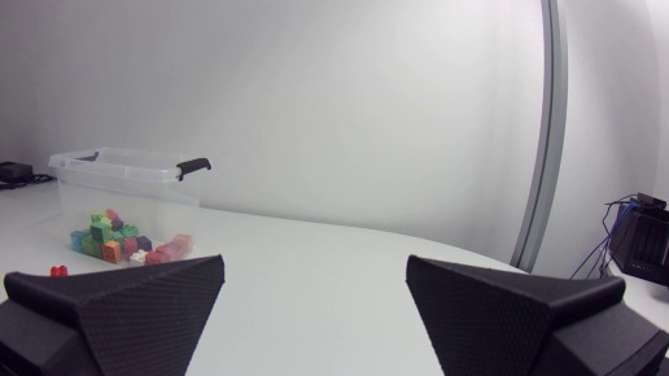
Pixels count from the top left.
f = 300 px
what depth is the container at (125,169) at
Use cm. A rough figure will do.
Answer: 33
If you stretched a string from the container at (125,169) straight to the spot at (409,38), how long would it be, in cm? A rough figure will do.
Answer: 75
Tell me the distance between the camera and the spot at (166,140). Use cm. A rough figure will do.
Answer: 75
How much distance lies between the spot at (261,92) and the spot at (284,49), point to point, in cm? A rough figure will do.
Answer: 13
